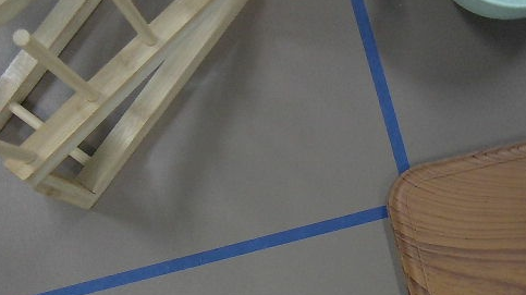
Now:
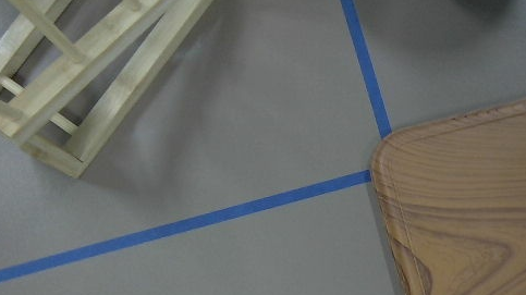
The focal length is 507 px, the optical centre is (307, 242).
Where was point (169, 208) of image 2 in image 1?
[182, 241]
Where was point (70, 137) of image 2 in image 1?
[82, 168]
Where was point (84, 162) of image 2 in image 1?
[96, 193]
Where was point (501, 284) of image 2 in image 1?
out of view
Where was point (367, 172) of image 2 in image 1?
[384, 208]
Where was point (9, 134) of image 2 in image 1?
[23, 177]
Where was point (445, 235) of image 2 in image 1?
[463, 276]
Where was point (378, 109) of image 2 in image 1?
[396, 143]
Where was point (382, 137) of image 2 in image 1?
[400, 173]
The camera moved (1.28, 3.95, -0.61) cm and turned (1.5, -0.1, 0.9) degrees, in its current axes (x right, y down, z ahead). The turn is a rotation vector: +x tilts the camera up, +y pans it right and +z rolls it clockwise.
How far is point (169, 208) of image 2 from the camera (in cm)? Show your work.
In image 1: (182, 241)
Lens distortion: small
With the camera's turn undone = (182, 241) rotated by (-1.5, 0.1, -0.9) degrees = (183, 256)
Shift in y = 256 - 208 = 48 px
Pixels from centre = 256 - 242 = 14 px
Depth = (focal length · move down - pixels from centre · move ahead) / shift = (507 · 3.95 - 14 · (-0.61)) / 48 = (2002.65 - (-8.54)) / 48 = 2011.19 / 48 = 41.9 cm
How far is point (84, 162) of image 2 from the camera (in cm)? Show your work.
In image 1: (96, 193)
Lens distortion: small
With the camera's turn undone = (96, 193) rotated by (-1.5, 0.1, -0.9) degrees = (97, 210)
Shift in y = 210 - 162 = 48 px
Pixels from centre = 210 - 242 = -32 px
Depth = (focal length · move down - pixels from centre · move ahead) / shift = (507 · 3.95 - (-32) · (-0.61)) / 48 = (2002.65 - 19.52) / 48 = 1983.13 / 48 = 41.3 cm
